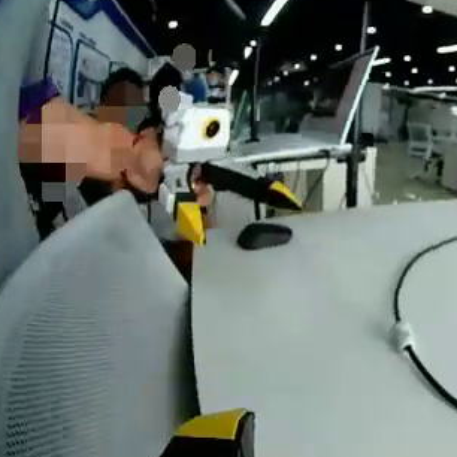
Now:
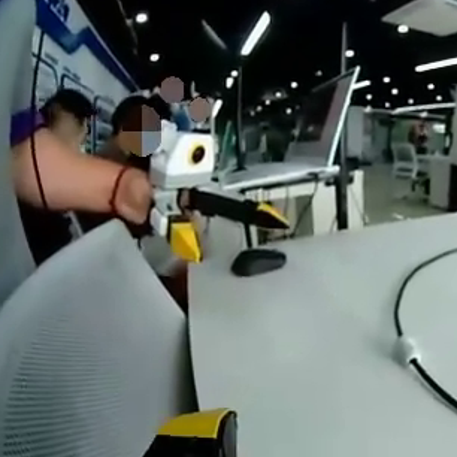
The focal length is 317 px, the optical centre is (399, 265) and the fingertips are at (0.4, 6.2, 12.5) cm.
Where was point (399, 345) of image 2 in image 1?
[396, 331]
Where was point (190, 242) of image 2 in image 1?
[196, 226]
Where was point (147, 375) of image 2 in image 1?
[147, 350]
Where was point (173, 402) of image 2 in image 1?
[172, 378]
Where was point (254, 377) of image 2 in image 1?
[253, 352]
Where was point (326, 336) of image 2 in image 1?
[328, 316]
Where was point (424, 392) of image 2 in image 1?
[417, 381]
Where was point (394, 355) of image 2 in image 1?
[390, 341]
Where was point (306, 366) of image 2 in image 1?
[307, 345]
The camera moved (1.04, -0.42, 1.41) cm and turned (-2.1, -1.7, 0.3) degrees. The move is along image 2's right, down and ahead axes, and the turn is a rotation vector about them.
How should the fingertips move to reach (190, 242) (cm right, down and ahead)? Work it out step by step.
In image 1: (196, 226)
Lens distortion: too large to triangulate
Estimated depth ≈ 23.7 cm
Right of the camera ≈ -18.7 cm
Down from the camera ≈ -2.0 cm
Offset = (right, down, depth) - fingertips = (-18.7, -2.0, 23.7) - (0.4, 6.2, 12.5) = (-19.1, -8.2, 11.2) cm
Would closing now pinch that exact spot? no
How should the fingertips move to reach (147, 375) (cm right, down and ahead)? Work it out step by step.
In image 1: (147, 350)
Lens distortion: too large to triangulate
Estimated depth ≈ 21.4 cm
Right of the camera ≈ -23.9 cm
Down from the camera ≈ 10.4 cm
Offset = (right, down, depth) - fingertips = (-23.9, 10.4, 21.4) - (0.4, 6.2, 12.5) = (-24.3, 4.2, 8.9) cm
Would closing now pinch that exact spot? no
